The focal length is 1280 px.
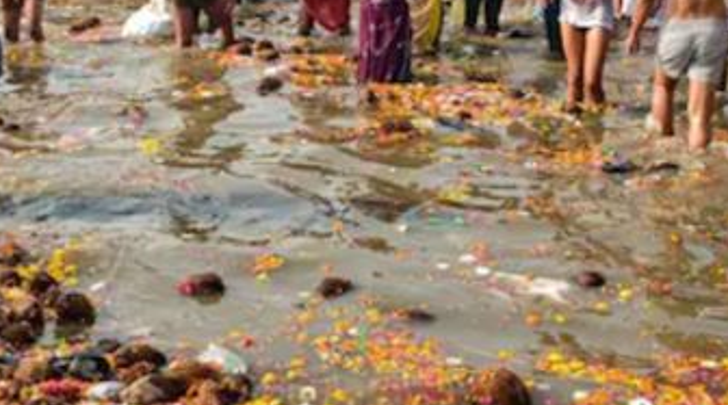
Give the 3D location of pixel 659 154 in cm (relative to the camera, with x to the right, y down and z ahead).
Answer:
(196, -32, 844)

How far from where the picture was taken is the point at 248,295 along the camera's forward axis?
6.07 m

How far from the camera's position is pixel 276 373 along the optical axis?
520 centimetres

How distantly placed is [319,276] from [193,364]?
4.41 ft

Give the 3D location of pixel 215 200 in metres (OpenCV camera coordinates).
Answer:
(-0.88, -0.01, 7.61)

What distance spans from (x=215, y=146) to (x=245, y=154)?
35 centimetres

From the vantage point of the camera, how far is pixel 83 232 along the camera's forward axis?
6.99 metres

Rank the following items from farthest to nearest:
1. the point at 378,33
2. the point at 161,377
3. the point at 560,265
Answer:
1. the point at 378,33
2. the point at 560,265
3. the point at 161,377

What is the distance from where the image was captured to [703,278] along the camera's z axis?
624 centimetres

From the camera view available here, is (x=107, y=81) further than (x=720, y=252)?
Yes

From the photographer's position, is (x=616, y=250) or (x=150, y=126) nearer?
(x=616, y=250)

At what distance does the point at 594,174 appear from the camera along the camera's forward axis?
26.3 feet

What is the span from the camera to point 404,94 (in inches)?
406

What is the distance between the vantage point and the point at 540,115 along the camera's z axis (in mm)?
9578

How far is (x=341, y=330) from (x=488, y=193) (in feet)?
7.52

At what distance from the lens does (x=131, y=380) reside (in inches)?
200

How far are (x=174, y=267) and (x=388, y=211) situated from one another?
1.44m

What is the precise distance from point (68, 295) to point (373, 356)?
4.88 feet

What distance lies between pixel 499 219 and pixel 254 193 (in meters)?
1.54

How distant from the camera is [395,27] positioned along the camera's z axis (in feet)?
34.1

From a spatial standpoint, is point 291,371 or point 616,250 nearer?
point 291,371

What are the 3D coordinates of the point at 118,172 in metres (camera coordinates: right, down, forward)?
(-1.56, -0.19, 8.15)

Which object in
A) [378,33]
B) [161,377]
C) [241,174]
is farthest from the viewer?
[378,33]
